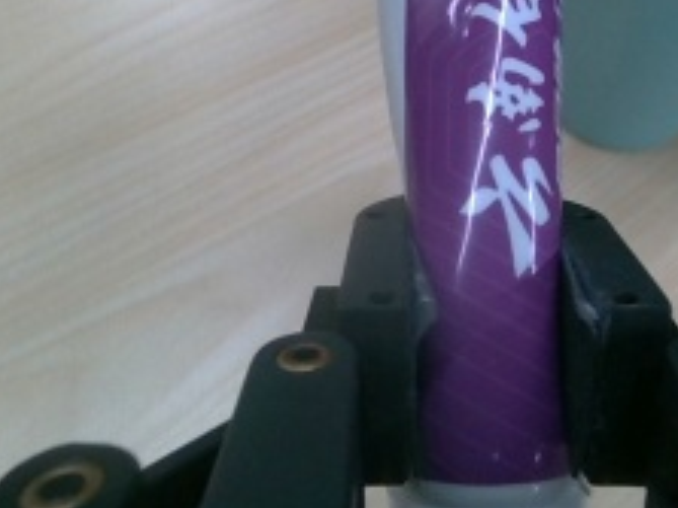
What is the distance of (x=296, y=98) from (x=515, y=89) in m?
0.188

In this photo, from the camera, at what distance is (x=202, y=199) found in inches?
9.53

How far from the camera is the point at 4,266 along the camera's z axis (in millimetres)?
230

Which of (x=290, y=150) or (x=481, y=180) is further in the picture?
(x=290, y=150)

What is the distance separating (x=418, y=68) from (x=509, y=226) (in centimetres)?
2.4

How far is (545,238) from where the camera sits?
0.278 ft

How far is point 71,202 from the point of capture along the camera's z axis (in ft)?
0.784

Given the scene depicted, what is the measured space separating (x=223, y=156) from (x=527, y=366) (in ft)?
0.607

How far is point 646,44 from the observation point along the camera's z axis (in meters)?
0.198

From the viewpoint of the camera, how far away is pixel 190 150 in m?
0.249

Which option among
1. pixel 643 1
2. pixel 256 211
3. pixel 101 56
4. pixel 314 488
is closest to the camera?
pixel 314 488

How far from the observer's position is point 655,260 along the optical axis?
241mm

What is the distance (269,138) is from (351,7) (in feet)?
0.248

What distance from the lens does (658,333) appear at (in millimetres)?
72

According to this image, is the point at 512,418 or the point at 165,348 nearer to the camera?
the point at 512,418

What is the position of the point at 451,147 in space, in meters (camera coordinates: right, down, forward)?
(0.015, -0.014, 0.084)

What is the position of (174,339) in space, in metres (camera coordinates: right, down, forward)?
(-0.052, 0.027, 0.223)

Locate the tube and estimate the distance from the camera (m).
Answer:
[484,132], 0.083 m
